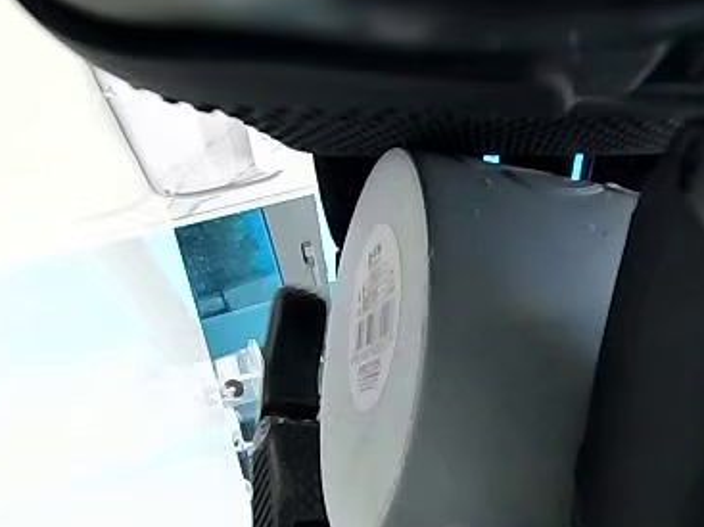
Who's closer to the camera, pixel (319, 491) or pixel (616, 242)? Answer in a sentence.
Pretty sure it's pixel (616, 242).
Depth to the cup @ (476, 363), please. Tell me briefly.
Maybe 0.063 metres.
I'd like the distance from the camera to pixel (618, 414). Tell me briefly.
0.053 metres or so.
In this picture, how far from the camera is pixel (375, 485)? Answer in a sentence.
It's 0.070 metres away.
